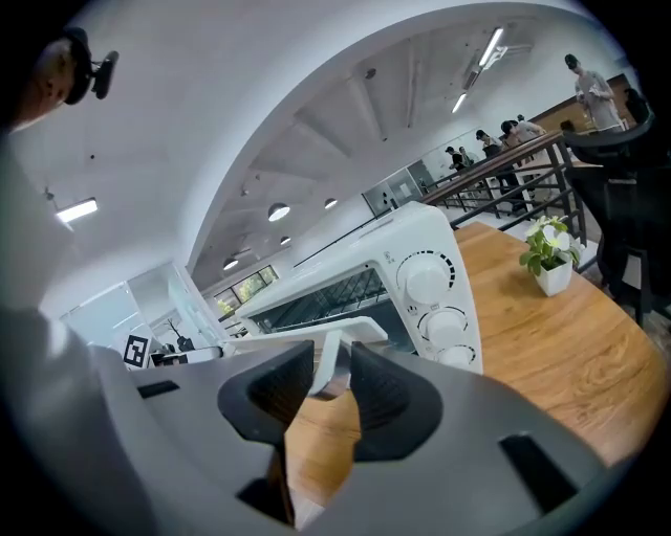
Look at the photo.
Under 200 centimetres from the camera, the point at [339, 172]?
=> nope
